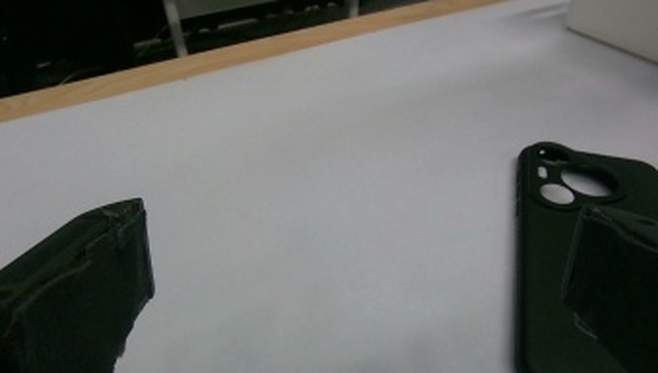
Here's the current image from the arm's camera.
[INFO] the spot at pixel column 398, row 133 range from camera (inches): 12
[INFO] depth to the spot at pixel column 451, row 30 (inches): 18
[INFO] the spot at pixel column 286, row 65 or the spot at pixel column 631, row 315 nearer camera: spot at pixel column 631, row 315
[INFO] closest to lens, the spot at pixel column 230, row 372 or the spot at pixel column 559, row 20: spot at pixel column 230, row 372
